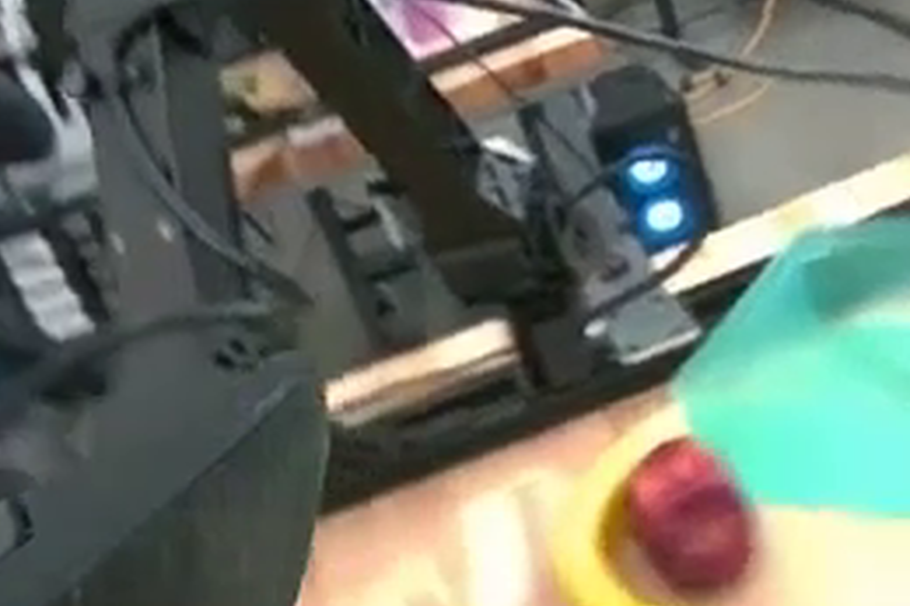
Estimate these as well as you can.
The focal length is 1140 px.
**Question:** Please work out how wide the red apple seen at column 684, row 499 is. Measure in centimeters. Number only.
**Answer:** 5.2

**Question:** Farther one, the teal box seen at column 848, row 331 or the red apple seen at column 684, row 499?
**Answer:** teal box

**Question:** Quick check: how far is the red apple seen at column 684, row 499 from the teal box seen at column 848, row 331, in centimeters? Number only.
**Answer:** 21.7

